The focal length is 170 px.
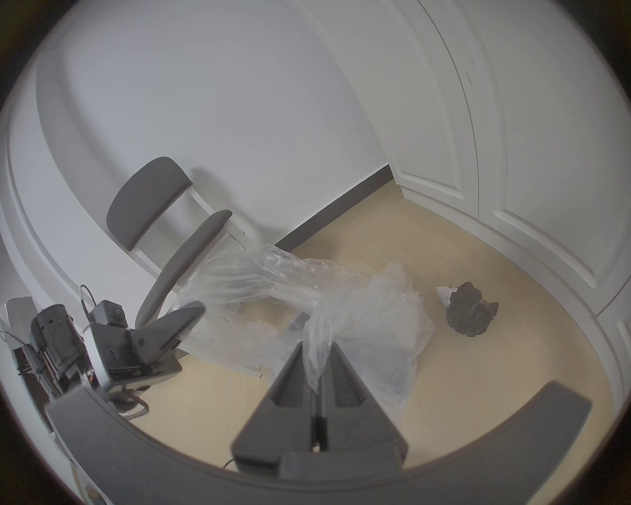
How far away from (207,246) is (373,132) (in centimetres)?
86.5

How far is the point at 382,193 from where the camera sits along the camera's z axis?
83.8 centimetres

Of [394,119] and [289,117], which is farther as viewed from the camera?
[289,117]

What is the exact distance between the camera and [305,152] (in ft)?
2.317

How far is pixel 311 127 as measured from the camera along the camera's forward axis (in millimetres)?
648

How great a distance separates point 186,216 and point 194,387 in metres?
0.915

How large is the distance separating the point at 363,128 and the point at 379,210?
1.351ft

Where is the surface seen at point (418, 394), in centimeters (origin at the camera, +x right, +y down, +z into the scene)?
(22.6, 31.2, 26.8)

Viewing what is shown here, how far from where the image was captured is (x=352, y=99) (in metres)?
0.605

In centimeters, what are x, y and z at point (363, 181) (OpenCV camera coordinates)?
(25.5, -37.6, 83.7)

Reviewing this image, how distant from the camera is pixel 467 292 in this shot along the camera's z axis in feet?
0.742

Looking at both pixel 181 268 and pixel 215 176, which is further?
pixel 215 176

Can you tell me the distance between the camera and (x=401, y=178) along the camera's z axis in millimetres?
603

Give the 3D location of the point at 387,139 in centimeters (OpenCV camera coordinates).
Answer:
(25.7, -40.4, 50.8)

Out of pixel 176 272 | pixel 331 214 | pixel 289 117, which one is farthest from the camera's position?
pixel 331 214

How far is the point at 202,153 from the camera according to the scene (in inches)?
23.44

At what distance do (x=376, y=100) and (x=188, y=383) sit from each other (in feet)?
5.166

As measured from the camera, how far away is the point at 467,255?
395 millimetres

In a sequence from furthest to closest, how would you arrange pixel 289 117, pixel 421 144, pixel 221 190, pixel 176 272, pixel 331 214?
pixel 331 214
pixel 221 190
pixel 289 117
pixel 421 144
pixel 176 272

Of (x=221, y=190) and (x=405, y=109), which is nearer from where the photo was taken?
(x=405, y=109)

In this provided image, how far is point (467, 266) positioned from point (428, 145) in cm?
35.4

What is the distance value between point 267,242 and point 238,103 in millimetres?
680

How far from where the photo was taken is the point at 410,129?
376 millimetres
